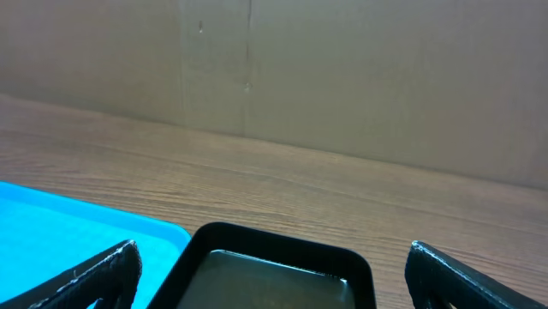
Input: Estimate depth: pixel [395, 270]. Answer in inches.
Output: I'd say 13.1 in.
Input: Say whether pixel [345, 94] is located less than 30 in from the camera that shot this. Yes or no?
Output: Yes.
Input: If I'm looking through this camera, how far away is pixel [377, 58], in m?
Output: Around 0.526 m.
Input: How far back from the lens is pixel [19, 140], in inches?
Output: I'd say 20.7 in.
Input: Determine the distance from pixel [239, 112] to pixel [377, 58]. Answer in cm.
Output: Estimated: 30.4 cm.
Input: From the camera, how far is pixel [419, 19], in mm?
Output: Roughly 486 mm.
